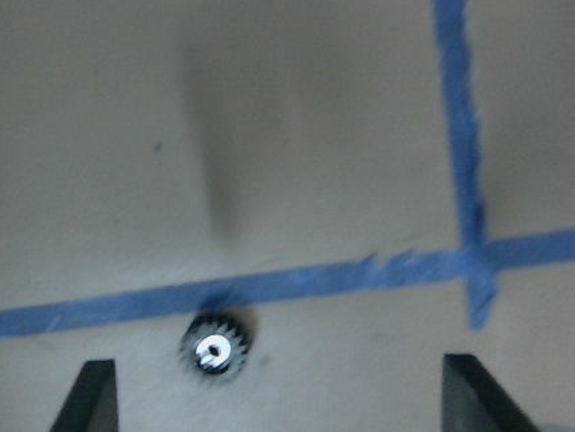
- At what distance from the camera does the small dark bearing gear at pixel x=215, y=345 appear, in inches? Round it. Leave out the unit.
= 8
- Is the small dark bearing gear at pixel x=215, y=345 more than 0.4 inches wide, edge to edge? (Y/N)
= Y
